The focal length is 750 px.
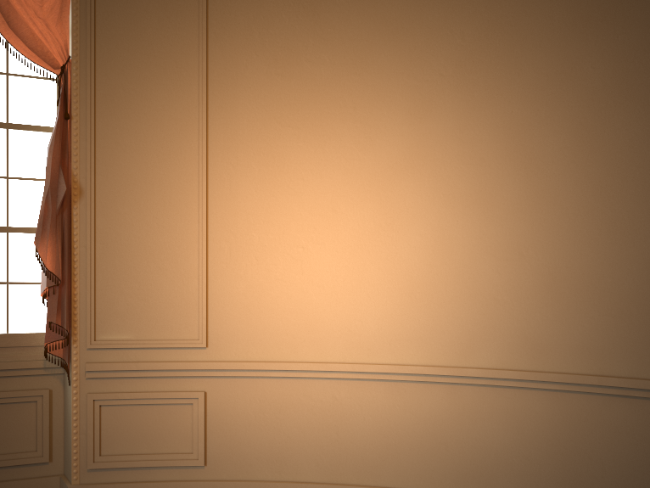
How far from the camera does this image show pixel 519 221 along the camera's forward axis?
409cm

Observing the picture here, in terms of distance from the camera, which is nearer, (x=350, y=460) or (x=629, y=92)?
(x=629, y=92)

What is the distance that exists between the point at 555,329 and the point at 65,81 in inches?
123

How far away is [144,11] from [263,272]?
5.62ft

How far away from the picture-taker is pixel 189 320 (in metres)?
4.49

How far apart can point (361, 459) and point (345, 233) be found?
52.3 inches

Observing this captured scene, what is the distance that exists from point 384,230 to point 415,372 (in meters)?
0.83

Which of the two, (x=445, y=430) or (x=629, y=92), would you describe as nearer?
(x=629, y=92)

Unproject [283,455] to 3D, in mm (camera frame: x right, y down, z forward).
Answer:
(-246, 1264, 4434)

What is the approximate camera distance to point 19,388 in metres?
4.49

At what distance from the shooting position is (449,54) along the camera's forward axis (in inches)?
170

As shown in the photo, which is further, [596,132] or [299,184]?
[299,184]

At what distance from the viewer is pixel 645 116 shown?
3.75 m

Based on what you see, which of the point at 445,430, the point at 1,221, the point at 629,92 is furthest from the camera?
the point at 1,221

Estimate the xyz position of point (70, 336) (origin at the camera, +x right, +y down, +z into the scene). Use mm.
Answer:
(-1504, 548, 4414)

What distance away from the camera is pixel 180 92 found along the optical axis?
4561mm

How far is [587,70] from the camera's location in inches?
155

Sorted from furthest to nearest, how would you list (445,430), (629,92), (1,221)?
(1,221) → (445,430) → (629,92)

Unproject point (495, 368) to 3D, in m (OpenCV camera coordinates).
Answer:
(0.93, 0.69, 4.11)

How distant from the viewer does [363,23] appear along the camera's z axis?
449 centimetres

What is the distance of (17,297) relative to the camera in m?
4.51

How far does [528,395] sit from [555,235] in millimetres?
863

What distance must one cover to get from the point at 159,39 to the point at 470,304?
7.90 feet
